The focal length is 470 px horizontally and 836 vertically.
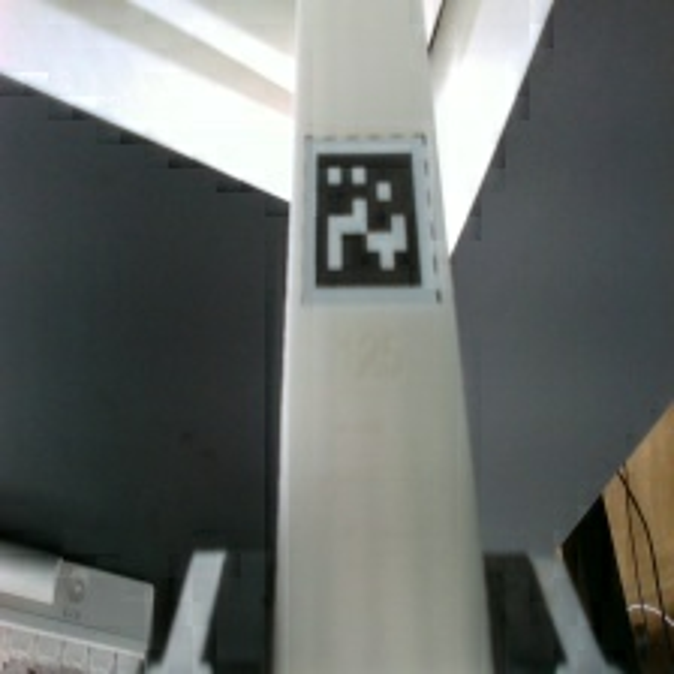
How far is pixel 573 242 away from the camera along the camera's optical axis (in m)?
0.227

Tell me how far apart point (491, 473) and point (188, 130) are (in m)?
0.229

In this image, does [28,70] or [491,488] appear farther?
[491,488]

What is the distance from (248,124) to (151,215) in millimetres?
82

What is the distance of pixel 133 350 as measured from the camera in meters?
0.266

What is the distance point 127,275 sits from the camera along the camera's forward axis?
0.789ft

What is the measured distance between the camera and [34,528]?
355 millimetres

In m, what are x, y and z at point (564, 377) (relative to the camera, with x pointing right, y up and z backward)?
(0.126, -0.015, -0.270)

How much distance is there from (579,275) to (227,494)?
232 mm

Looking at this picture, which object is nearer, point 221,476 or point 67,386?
point 67,386

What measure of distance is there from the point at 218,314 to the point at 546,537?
0.823ft

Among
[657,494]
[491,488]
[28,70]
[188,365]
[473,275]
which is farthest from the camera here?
[657,494]

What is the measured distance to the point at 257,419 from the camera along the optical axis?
0.291 m

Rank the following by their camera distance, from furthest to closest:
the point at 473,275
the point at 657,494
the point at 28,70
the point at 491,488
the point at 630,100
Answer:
the point at 657,494 → the point at 491,488 → the point at 473,275 → the point at 630,100 → the point at 28,70

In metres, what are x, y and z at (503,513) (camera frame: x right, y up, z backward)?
(0.113, -0.071, -0.332)

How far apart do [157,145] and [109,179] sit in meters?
0.027

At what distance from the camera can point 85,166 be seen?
8.36 inches

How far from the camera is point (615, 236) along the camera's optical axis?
225 mm

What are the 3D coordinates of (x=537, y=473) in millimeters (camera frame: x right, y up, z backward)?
(127, -52, -311)

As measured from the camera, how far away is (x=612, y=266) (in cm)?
23.3

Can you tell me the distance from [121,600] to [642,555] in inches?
69.49

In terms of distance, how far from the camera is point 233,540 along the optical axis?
0.357 metres

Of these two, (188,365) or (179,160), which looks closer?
(179,160)
